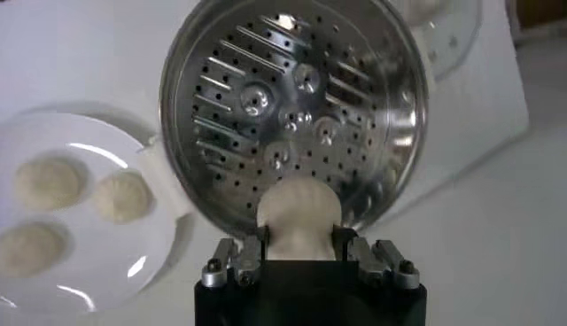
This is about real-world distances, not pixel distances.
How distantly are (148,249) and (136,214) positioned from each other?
0.063 meters

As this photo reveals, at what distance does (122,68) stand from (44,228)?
268 millimetres

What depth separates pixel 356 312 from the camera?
0.414 feet

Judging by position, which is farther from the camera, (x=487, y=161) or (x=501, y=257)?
(x=487, y=161)

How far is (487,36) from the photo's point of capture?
0.548 meters

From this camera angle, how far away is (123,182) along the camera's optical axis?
440mm

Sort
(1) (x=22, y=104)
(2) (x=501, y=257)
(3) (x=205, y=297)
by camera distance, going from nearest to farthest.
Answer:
(3) (x=205, y=297)
(1) (x=22, y=104)
(2) (x=501, y=257)

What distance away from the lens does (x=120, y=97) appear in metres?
0.429

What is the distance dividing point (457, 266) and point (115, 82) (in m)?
0.606

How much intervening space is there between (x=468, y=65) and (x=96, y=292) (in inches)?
30.47

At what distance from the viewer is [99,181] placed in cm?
43.8

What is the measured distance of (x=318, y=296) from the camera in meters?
0.135

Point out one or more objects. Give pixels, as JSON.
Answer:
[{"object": "steamer", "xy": [292, 115]}]

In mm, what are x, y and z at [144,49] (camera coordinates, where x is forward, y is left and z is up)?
(425, 209, 170)

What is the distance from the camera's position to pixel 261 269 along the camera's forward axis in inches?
6.17

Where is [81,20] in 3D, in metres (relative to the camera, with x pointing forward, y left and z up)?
(0.401, 0.286, 0.200)

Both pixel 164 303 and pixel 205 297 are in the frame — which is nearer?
pixel 205 297

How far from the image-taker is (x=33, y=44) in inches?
15.47
